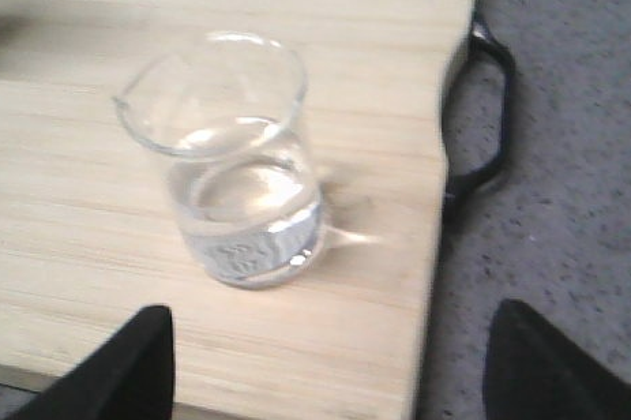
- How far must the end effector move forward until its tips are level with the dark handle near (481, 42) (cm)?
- 19.3 cm.
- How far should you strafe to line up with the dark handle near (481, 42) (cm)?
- 6.4 cm right.
